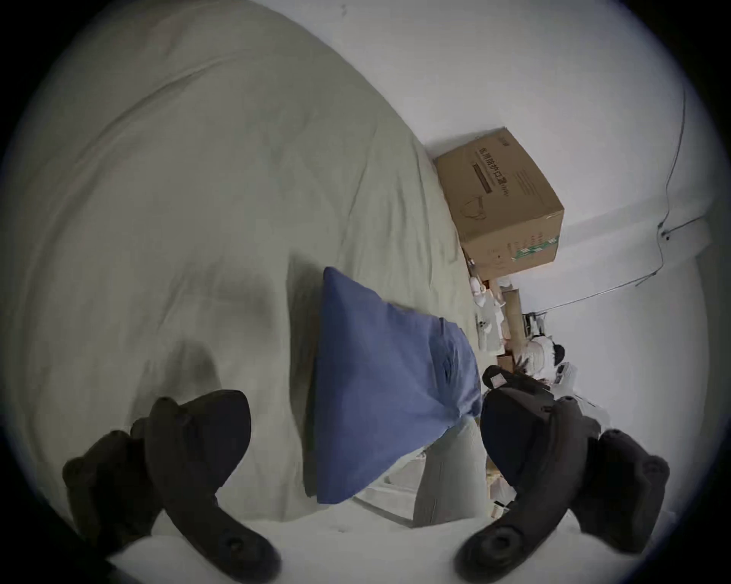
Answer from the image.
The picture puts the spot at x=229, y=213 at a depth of 122 millimetres.
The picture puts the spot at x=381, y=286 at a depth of 245 millimetres.
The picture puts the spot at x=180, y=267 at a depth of 92 millimetres.
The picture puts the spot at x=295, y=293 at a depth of 154 millimetres.
